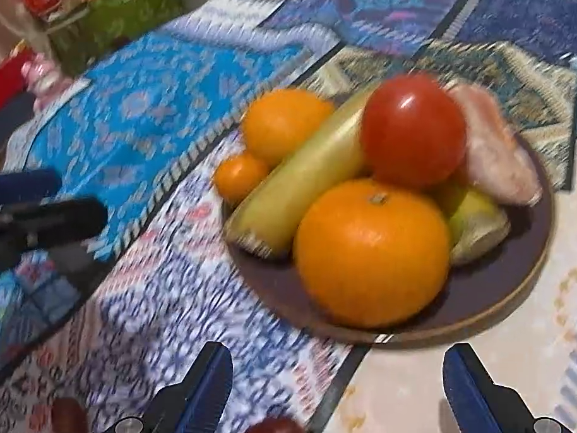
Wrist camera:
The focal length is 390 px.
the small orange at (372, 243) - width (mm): 65
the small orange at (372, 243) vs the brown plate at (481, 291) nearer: small orange
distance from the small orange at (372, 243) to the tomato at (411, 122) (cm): 5
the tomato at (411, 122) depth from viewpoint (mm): 142
